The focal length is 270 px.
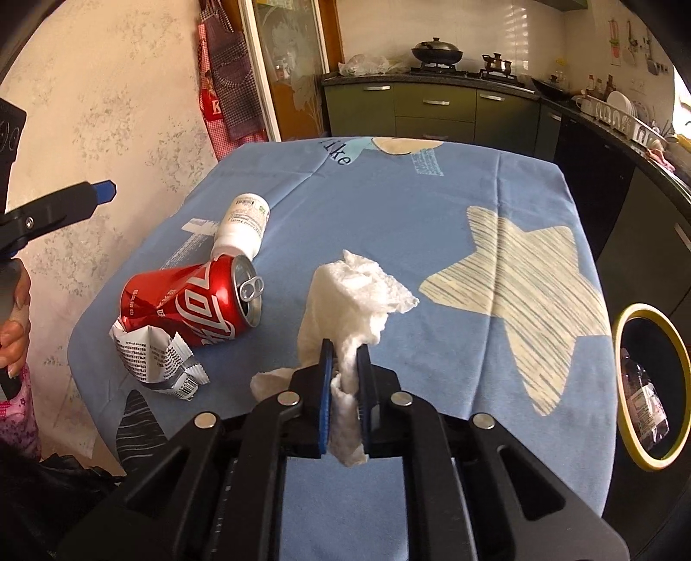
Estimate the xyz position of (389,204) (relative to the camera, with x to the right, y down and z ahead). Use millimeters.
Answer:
(54, -90, 292)

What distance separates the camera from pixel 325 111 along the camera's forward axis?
1394 mm

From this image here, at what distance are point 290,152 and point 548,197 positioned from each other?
427mm

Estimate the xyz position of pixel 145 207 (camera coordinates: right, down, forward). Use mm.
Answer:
(-715, -273, 739)

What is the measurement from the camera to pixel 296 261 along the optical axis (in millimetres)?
245

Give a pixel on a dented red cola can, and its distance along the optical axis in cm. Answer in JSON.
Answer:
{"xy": [186, 307], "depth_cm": 15.0}

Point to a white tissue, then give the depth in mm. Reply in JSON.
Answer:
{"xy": [354, 285], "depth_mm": 135}

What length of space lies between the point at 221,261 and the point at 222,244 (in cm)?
5.8

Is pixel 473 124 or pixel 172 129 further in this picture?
pixel 473 124

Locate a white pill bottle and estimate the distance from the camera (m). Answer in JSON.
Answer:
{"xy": [244, 225], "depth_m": 0.229}

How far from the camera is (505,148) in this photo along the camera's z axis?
118.6cm

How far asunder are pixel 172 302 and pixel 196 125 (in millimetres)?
1100

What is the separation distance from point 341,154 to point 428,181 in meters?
0.156

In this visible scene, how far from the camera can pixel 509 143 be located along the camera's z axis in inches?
45.35

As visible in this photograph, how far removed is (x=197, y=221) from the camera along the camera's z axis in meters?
0.336

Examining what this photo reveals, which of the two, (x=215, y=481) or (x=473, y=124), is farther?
(x=473, y=124)

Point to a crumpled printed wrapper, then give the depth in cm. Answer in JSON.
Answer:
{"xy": [151, 354], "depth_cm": 13.8}

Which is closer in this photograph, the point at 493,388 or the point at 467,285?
the point at 493,388

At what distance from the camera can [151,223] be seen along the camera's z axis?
2.547ft

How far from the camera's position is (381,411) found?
0.074 m

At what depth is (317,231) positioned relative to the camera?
0.893 ft
